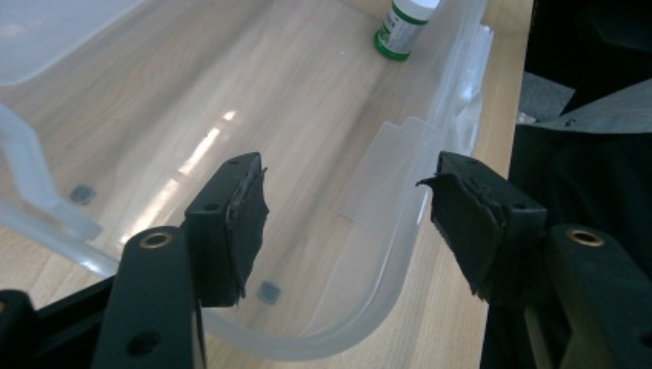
I want to know how far pixel (53,152) is from the camera.
Options: 0.196m | 0.100m | 0.051m | 0.385m
0.196m
I want to know how far pixel (500,182) is from the camera.
Options: 0.060m | 0.130m | 0.088m | 0.192m
0.088m
I want to know how far pixel (174,160) is from the camera.
Options: 0.211m | 0.107m | 0.150m
0.211m
I want to know how far pixel (299,248) is from the camera.
Options: 0.498m | 0.202m | 0.317m | 0.128m
0.202m
I want to know how far pixel (545,317) is from the camera.
Options: 0.069m | 0.139m | 0.035m | 0.017m
0.069m
I want to know how far pixel (580,340) is from the camera.
Options: 0.026m | 0.114m | 0.240m | 0.055m
0.055m
Tell me the distance between the camera and pixel (419,271).
Options: 0.101m | 0.951m | 0.213m | 0.450m
0.213m
Can you estimate how far pixel (580,340) is from pixel (419,271)?
Options: 0.404m | 0.162m | 0.103m | 0.256m
0.162m
